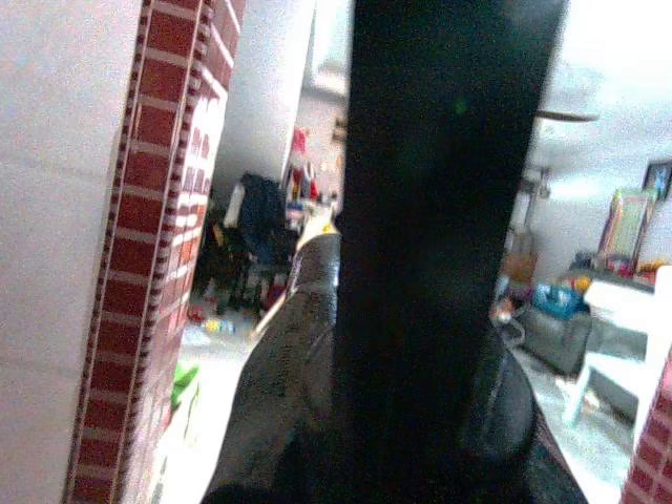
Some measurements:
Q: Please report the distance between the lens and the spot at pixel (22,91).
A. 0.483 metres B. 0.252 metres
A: A
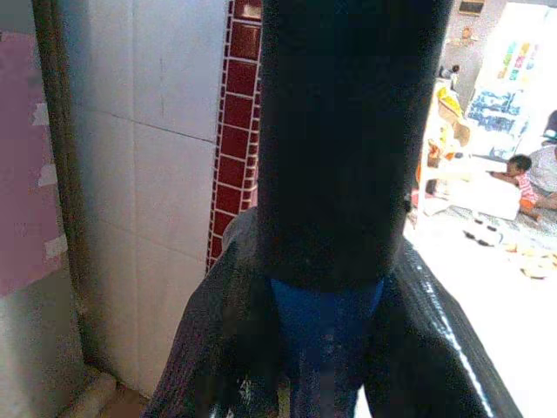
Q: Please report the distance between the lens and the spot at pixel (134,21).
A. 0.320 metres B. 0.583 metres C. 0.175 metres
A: B
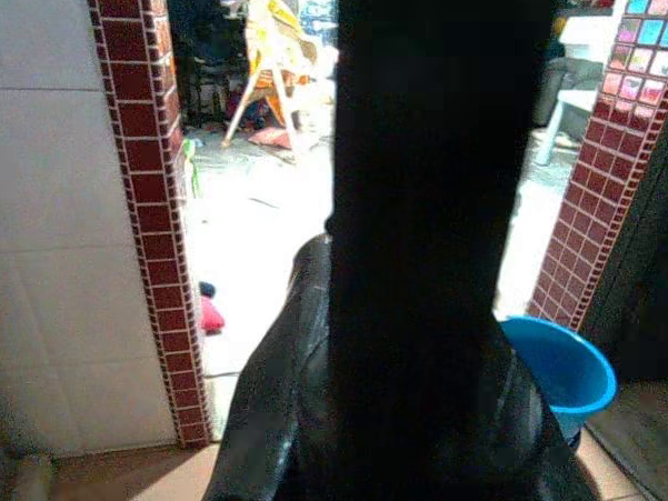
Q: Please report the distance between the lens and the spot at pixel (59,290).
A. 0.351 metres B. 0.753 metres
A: B
